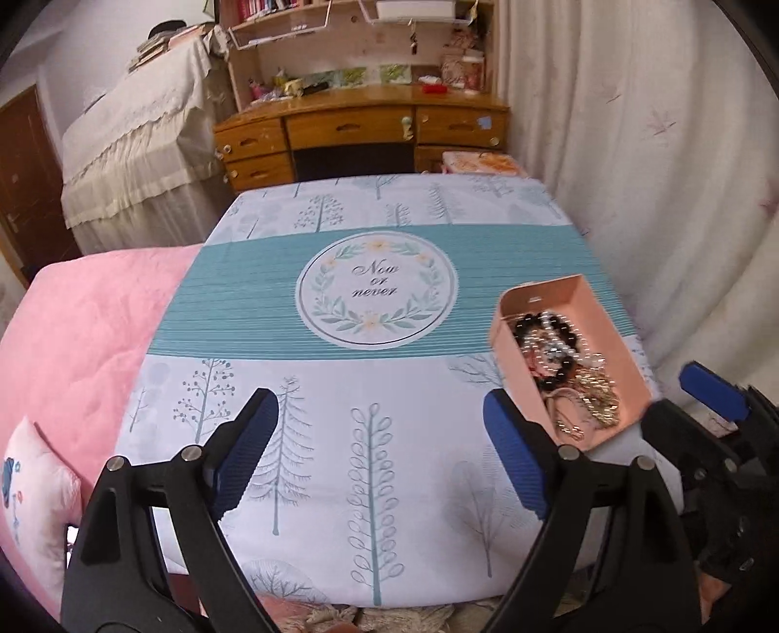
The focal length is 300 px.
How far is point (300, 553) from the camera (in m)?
0.182
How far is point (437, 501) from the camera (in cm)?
21.0
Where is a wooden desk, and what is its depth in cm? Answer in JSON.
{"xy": [361, 127], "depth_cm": 98.5}
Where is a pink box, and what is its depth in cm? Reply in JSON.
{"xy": [614, 341], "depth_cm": 25.1}
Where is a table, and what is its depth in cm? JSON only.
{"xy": [341, 438], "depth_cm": 25.4}
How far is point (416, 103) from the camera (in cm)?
89.9
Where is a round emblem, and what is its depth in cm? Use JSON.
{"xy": [378, 290], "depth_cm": 37.1}
